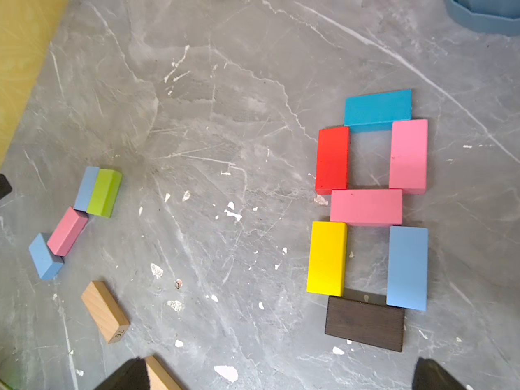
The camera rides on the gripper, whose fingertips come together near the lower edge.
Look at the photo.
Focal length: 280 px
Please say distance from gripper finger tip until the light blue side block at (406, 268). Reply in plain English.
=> The fingertips are 16.3 cm from the light blue side block at (406, 268).
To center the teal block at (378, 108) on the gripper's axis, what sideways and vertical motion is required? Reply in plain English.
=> The in-plane displacement from the gripper axis to the teal block at (378, 108) amounts to 9.5 cm to the right and 5.5 cm up.
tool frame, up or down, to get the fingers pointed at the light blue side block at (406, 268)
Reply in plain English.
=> To aim directly at the light blue side block at (406, 268), the end effector must shift, in its own frame, down.
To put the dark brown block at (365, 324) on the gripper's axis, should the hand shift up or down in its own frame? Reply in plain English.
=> To aim directly at the dark brown block at (365, 324), the end effector must shift, in its own frame, down.
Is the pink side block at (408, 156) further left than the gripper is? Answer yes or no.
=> no
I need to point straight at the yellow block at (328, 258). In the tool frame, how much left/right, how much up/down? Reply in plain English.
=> To line the gripper up with the yellow block at (328, 258) in its own frame, it should move 4.6 cm to the right and 5.3 cm down.
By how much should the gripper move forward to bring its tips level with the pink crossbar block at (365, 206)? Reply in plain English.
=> Still 15.9 cm.
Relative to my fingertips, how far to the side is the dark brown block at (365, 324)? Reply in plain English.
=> Maybe 7.1 cm to the right.
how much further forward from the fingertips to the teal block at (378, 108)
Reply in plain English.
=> Something like 21.3 cm.
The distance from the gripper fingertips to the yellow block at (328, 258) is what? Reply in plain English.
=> Distance is 15.7 cm.
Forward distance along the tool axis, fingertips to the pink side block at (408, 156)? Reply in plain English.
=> 17.4 cm more.
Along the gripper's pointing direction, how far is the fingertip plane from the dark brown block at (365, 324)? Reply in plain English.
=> 10.0 cm.
